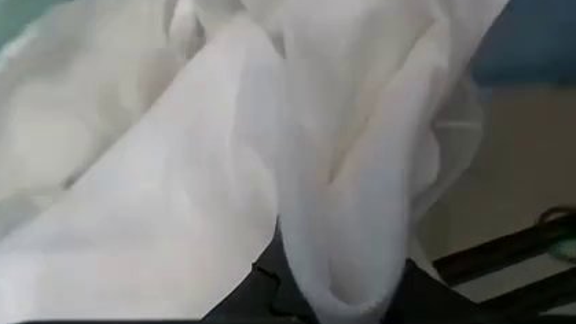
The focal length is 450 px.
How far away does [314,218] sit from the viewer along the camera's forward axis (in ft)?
0.328

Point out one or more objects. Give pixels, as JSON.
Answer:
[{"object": "plain white soft cloth towel", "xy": [286, 166]}]

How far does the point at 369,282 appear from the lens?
0.071 m

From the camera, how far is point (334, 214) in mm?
102

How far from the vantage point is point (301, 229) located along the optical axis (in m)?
0.094

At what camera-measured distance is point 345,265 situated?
0.082 meters

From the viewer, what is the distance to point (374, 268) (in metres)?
0.075
